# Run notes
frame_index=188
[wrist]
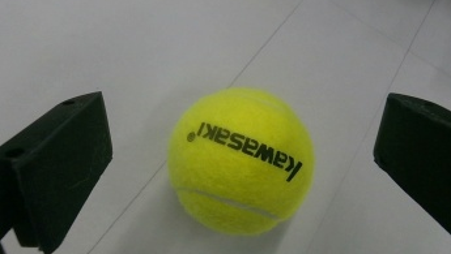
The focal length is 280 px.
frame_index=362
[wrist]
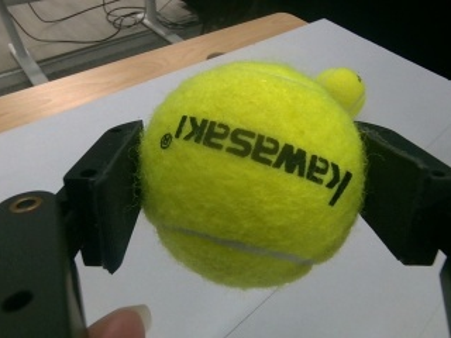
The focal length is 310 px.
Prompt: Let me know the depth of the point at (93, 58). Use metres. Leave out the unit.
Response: 1.660

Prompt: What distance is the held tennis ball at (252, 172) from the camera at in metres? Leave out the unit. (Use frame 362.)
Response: 0.077

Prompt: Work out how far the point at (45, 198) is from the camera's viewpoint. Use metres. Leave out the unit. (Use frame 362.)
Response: 0.075

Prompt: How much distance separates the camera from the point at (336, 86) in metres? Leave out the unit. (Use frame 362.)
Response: 0.336

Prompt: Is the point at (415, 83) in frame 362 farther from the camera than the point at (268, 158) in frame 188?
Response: yes

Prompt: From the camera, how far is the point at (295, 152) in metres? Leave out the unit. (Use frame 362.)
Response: 0.077

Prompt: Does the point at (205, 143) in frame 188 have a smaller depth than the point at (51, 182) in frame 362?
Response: yes

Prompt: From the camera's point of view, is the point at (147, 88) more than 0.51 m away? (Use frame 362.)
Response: no

